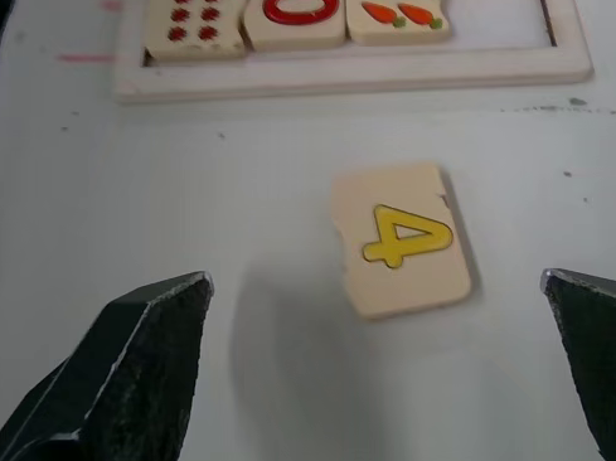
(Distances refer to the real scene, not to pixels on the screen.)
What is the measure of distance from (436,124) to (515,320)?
0.177 ft

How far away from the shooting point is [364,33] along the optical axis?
13.7cm

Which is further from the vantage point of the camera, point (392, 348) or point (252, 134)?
point (252, 134)

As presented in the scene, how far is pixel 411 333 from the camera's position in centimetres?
10.9

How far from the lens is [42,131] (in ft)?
0.455

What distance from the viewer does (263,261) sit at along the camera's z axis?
0.388ft

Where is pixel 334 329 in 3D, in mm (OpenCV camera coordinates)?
(6, 22, 111)

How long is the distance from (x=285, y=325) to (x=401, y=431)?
0.110 feet

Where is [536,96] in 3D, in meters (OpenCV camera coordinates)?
(0.061, -0.036, 0.131)

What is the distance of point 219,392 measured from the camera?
0.107 m

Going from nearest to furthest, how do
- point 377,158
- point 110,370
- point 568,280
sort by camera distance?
point 110,370
point 568,280
point 377,158

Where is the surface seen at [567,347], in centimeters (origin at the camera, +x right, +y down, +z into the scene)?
(5.1, 2.3, 9.5)

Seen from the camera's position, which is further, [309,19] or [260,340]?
[309,19]

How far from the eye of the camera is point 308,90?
13.6 cm

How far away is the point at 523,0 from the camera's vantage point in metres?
0.142

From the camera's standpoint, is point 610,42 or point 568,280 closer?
point 568,280

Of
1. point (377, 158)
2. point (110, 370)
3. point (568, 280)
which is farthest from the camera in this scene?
point (377, 158)

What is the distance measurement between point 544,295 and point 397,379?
3.9 centimetres

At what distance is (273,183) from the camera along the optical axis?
0.415ft

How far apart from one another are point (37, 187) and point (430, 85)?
106 millimetres

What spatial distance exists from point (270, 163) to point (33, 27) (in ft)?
0.291

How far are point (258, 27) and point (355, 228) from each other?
0.065 meters

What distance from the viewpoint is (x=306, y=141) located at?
13.1 cm
